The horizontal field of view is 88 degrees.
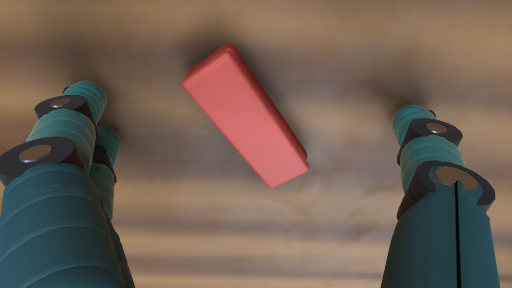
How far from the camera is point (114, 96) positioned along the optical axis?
125 mm

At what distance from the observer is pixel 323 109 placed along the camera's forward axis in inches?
5.17

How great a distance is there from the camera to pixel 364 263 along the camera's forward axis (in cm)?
20.5

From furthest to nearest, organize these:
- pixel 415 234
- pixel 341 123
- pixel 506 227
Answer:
1. pixel 506 227
2. pixel 341 123
3. pixel 415 234

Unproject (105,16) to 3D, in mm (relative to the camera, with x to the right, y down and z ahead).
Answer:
(-60, -51, 106)

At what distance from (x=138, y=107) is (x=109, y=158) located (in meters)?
0.028

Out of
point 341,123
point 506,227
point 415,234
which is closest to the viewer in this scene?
point 415,234

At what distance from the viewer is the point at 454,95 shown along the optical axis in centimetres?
12.9

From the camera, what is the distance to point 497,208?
6.88 inches

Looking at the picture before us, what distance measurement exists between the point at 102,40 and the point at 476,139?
0.189 m

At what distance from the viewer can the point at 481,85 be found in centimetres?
12.7

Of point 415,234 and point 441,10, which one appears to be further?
point 441,10

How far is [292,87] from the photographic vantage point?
12.5 cm

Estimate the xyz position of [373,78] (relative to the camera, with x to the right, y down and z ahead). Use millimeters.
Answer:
(54, -30, 123)

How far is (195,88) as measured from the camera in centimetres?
10.7

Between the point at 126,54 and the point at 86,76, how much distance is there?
0.073ft

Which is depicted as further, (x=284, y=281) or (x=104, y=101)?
(x=284, y=281)

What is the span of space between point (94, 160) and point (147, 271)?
13.5cm

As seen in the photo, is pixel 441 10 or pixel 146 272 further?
pixel 146 272

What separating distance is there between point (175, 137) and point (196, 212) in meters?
0.056

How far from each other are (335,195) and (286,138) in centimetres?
6.5

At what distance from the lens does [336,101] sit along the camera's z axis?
0.424 feet

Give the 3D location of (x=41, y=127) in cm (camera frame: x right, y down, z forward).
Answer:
(-6.5, -0.5, 8.1)
